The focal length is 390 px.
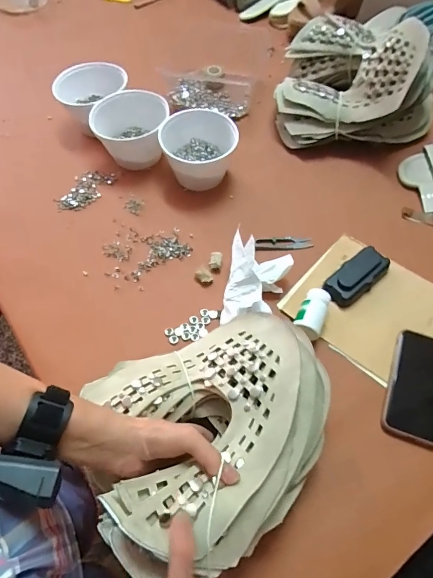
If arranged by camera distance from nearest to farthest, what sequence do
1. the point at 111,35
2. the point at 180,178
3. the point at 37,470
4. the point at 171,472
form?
the point at 37,470
the point at 171,472
the point at 180,178
the point at 111,35

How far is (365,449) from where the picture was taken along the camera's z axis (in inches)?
18.25

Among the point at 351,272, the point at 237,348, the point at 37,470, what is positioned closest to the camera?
the point at 37,470

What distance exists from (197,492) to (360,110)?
2.134 feet

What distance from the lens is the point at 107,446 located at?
354mm

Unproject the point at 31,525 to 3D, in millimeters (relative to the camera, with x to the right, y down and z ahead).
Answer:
(-161, 207, 326)

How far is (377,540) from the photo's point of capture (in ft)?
1.330

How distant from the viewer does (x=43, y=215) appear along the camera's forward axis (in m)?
0.664

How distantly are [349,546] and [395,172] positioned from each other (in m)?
0.603

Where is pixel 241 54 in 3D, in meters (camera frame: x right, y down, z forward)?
(0.056, -0.520, 0.894)

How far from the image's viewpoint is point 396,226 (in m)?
0.658

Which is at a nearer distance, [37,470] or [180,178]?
[37,470]

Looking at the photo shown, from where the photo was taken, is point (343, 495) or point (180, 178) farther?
point (180, 178)

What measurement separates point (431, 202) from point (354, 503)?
50.2 centimetres

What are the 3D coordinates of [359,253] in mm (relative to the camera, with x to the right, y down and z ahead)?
(220, -54, 599)

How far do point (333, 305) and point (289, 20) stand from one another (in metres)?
0.723

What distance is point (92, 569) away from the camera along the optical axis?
571 millimetres

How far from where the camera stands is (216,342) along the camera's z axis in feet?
1.472

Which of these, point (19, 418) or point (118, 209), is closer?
point (19, 418)

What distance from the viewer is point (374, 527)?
1.352 ft

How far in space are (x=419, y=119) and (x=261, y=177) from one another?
306mm

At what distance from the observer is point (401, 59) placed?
0.626m

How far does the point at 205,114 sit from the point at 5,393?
21.40 inches
